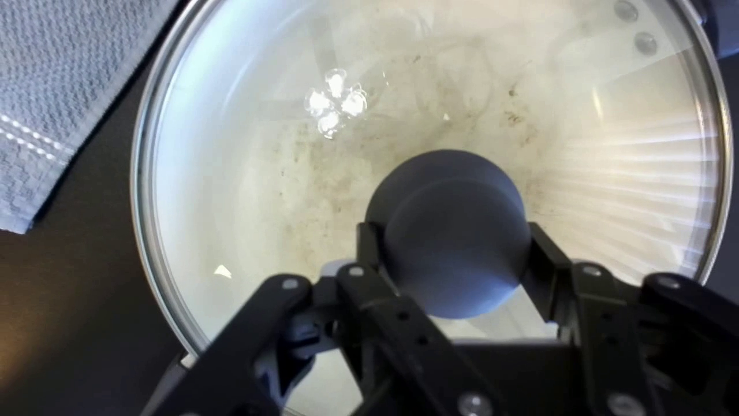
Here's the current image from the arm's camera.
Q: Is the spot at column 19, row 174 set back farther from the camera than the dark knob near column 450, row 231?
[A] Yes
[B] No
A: [A]
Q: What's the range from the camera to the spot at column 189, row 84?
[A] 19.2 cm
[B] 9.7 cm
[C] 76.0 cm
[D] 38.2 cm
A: [A]
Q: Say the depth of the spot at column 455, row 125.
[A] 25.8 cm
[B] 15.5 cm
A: [A]
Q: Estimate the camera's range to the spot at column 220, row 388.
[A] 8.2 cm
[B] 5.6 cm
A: [A]
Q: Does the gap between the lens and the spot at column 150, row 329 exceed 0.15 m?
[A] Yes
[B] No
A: [A]
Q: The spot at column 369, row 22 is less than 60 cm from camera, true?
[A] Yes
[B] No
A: [A]
